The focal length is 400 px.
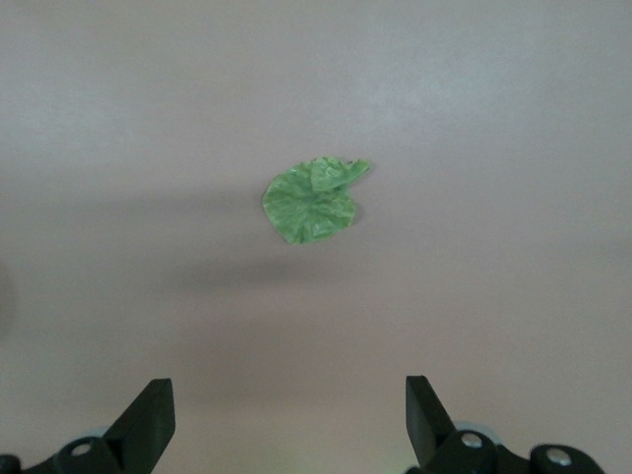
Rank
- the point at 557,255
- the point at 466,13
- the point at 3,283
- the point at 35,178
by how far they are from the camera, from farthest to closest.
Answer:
1. the point at 3,283
2. the point at 35,178
3. the point at 557,255
4. the point at 466,13

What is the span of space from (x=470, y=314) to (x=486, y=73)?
30.5cm

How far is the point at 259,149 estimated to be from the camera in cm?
50.2

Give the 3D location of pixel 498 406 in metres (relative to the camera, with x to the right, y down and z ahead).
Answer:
(0.263, 0.245, 0.563)

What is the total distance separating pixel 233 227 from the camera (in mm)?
530

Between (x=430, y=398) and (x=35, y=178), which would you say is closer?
(x=430, y=398)

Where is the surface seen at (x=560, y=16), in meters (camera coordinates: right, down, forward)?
(0.273, -0.247, 0.438)

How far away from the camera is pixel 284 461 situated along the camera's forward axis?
0.62 m

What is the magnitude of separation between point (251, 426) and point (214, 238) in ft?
0.99

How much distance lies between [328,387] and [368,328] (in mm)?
112

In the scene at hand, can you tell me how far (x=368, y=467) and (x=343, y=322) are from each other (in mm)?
249

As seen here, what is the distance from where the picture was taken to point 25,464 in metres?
0.66

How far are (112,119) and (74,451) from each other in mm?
499

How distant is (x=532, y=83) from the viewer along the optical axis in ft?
1.50

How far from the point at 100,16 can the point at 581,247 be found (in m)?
0.66

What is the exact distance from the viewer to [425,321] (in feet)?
1.77

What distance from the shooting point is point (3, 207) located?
0.55 m

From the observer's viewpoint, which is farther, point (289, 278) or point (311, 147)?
point (289, 278)

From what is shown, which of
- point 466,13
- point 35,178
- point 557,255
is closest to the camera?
point 466,13

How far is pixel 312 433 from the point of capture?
600 mm

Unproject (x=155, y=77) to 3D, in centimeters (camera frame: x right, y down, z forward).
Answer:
(-20.0, -19.9, 49.1)

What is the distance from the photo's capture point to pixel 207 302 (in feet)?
1.84

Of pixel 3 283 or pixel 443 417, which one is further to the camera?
pixel 3 283
